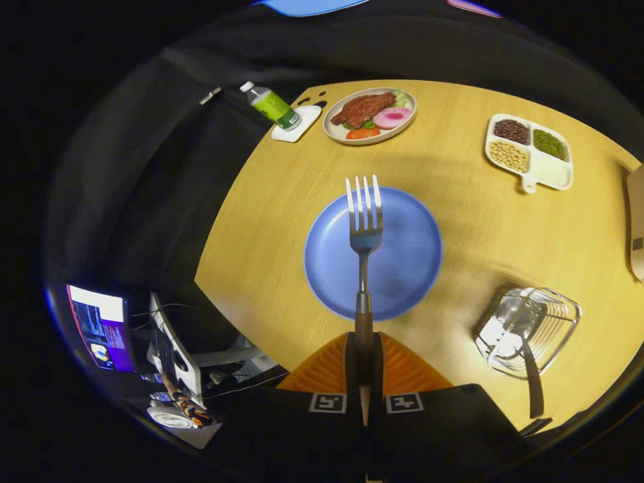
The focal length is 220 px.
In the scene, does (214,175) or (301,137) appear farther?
(214,175)

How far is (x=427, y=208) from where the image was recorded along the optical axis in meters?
0.281

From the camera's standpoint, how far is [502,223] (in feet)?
0.722

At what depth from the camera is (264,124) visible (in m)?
0.858

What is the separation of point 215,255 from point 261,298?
0.712ft

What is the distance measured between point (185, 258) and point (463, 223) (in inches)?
40.94

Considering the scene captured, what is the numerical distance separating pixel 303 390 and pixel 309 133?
1.809ft

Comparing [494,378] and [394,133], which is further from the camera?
[394,133]

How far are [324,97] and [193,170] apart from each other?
0.606 metres

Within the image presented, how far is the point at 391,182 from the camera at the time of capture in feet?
1.063

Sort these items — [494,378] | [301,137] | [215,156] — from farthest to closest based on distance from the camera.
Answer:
[215,156], [301,137], [494,378]

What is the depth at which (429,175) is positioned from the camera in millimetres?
296

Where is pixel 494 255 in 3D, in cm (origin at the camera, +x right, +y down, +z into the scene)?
(21.5, 1.9, 21.5)

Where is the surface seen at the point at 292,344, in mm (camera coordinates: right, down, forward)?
(-60, 200, 339)

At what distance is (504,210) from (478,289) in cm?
13.3

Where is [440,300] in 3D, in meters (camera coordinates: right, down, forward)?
(0.145, 0.085, 0.237)

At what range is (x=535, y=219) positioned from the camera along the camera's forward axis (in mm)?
192

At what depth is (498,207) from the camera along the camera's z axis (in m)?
0.228

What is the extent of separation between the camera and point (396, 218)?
295 mm

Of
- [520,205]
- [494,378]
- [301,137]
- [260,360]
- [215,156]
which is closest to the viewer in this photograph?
[494,378]

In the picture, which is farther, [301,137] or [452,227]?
[301,137]

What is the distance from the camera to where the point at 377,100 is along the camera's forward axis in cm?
36.1

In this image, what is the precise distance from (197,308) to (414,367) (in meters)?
1.193
